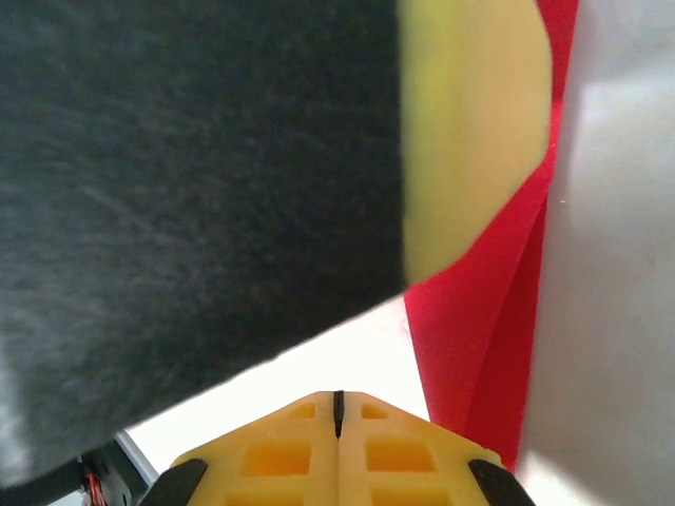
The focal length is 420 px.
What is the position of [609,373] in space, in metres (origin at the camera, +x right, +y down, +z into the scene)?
(0.052, 0.022, 0.078)

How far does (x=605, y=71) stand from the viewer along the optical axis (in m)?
0.07

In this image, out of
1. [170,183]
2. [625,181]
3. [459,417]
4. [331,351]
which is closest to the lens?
[170,183]

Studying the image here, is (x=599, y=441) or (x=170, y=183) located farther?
(x=599, y=441)

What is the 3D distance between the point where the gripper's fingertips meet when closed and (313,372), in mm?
45

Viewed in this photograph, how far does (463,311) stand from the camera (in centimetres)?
9.5

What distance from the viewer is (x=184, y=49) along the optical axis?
0.093 ft

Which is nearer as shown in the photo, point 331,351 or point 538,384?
point 538,384

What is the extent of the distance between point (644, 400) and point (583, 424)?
0.50 inches

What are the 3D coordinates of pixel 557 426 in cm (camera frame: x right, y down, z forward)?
(4.6, 3.6, 8.6)

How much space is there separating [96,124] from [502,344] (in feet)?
0.28

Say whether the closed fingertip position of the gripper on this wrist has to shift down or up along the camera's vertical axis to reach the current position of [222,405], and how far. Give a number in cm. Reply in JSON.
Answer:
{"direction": "down", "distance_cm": 3.0}

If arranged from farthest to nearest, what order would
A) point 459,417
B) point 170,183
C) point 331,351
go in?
1. point 331,351
2. point 459,417
3. point 170,183

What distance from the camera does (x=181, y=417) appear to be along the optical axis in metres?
0.21

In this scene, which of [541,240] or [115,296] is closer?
[115,296]

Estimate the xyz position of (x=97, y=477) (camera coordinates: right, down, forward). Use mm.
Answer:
(-186, 170, 318)

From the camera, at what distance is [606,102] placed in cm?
7.2

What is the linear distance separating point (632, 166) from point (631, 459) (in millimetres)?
55

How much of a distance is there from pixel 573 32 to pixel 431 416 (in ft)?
0.29

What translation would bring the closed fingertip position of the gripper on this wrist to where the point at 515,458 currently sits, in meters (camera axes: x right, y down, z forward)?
(0.040, 0.010, 0.000)

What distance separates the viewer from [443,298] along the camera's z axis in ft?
0.32

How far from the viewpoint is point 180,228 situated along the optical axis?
31 millimetres

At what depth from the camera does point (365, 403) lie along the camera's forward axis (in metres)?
0.08

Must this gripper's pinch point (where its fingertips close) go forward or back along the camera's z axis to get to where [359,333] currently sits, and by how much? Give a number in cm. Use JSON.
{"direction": "forward", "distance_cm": 2.7}

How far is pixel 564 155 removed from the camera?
0.254 ft

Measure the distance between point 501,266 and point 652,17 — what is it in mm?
48
